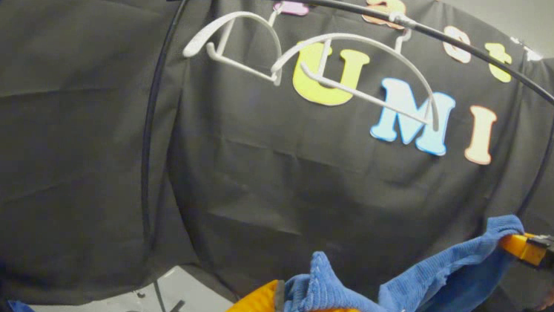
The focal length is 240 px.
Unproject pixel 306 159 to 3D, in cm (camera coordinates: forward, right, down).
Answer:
(97.3, 12.3, 1.6)

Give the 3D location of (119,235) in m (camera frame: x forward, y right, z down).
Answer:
(0.893, -0.766, 0.431)

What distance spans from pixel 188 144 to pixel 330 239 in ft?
2.732

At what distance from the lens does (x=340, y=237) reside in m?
0.999

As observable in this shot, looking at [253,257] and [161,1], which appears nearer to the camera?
[161,1]

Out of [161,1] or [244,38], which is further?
[244,38]

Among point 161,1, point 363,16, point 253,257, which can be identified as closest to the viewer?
point 161,1

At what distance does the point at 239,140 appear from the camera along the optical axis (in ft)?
3.320

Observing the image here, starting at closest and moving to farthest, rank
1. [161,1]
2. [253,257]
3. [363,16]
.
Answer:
1. [161,1]
2. [363,16]
3. [253,257]

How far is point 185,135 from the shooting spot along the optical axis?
1054 mm

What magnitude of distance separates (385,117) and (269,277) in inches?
42.74

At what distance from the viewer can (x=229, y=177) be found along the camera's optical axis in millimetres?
1051

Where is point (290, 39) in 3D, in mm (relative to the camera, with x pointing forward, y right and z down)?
(988, 58, -619)

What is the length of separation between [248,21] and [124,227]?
126.9 centimetres

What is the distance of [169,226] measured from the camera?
46.24 inches

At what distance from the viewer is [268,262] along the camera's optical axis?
1.118m

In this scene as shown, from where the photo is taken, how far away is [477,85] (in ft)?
2.598

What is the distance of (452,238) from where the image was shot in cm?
90.9

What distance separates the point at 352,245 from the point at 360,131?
1.951 feet

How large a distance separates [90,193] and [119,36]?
698 millimetres

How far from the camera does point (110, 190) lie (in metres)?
0.813

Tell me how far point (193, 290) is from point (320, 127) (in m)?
1.328

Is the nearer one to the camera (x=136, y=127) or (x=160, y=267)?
(x=136, y=127)
